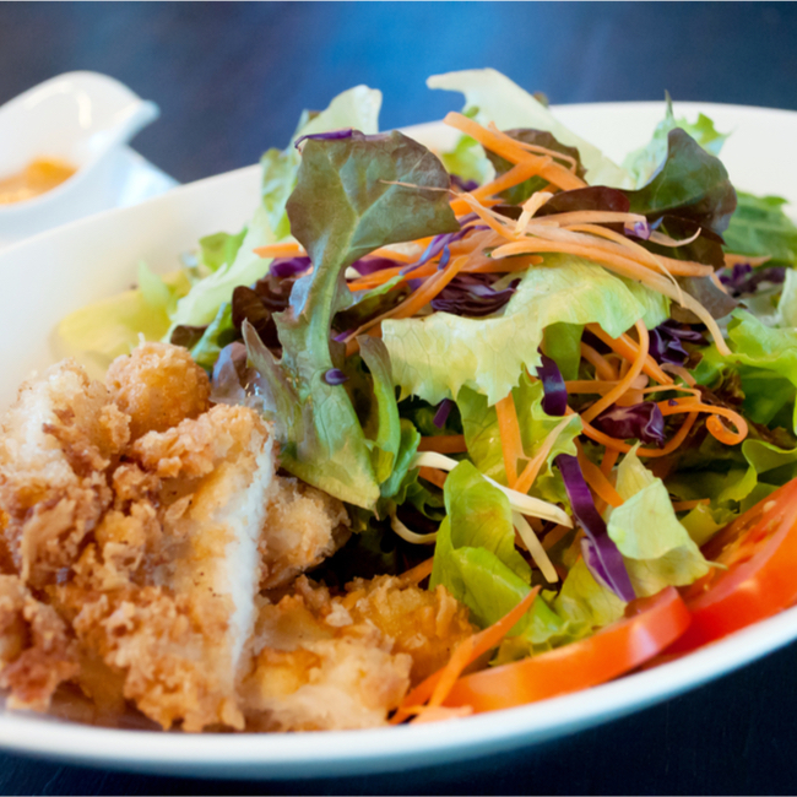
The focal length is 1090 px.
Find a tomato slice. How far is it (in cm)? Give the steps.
Location: (579, 659)
Endpoints: (449, 705), (687, 614)
Apparent span = √((687 − 449)² + (705 − 614)²) = 255 px
Real span ≈ 5.4 cm
Depth = focal length × real span ÷ apparent span = 1090 × 5.4 ÷ 255 = 23.1 cm
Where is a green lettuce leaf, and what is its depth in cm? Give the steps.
Location: (334, 239)
Endpoints: (315, 486), (370, 136)
Apparent span = √((370 − 315)² + (486 − 136)²) = 354 px
Real span ≈ 9.0 cm
Depth = focal length × real span ÷ apparent span = 1090 × 9.0 ÷ 354 = 27.7 cm
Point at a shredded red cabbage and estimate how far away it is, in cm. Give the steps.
Location: (595, 532)
Endpoints: (560, 454), (623, 600)
Apparent span = √((623 − 560)² + (600 − 454)²) = 159 px
Real span ≈ 3.8 cm
Depth = focal length × real span ÷ apparent span = 1090 × 3.8 ÷ 159 = 26.1 cm
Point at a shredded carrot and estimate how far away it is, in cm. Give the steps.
Location: (627, 272)
Endpoints: (509, 243), (730, 351)
Apparent span = √((730 − 509)² + (351 − 243)²) = 246 px
Real span ≈ 6.5 cm
Depth = focal length × real span ÷ apparent span = 1090 × 6.5 ÷ 246 = 28.8 cm
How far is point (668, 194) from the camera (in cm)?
31.8
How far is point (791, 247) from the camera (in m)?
0.372
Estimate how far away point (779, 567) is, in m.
0.245
